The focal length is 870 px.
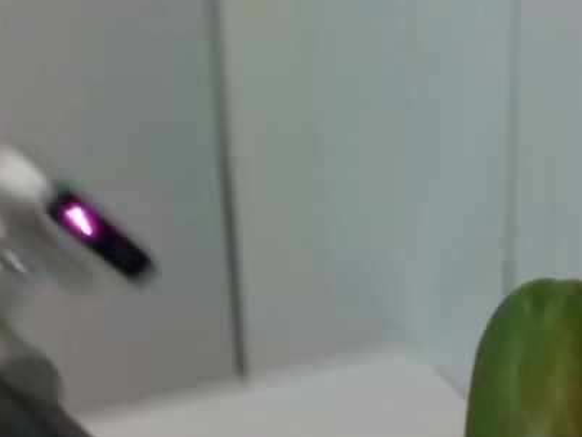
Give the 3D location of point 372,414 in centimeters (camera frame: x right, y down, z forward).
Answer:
(7.4, 17.6, 79.3)

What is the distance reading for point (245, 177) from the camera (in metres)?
1.318

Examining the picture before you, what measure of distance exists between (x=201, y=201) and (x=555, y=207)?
35.30 inches

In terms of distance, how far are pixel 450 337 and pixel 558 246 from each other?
0.207m

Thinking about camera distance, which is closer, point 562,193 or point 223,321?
point 562,193

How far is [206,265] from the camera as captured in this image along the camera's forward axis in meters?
1.466

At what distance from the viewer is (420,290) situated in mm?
804

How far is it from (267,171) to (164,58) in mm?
251

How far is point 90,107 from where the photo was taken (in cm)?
131.1

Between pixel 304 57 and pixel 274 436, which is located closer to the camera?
pixel 274 436

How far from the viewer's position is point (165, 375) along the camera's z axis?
1539 mm

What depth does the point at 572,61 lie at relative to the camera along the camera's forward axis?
1.738ft

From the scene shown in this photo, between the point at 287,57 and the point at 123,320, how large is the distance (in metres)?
0.627

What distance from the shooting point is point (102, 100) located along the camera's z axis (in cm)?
131.0

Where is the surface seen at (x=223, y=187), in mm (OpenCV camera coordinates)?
(-108, -50, 1413)

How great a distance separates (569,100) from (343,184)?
411 millimetres

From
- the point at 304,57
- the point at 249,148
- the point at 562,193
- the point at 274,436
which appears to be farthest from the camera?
the point at 249,148

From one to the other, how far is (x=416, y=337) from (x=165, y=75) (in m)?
0.652

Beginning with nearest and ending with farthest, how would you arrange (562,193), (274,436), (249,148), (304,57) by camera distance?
(562,193), (274,436), (304,57), (249,148)

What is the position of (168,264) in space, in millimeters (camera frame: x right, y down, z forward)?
(-199, 74, 1449)

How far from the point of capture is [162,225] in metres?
1.419

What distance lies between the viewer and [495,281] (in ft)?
2.210

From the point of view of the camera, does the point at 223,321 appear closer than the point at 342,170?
No
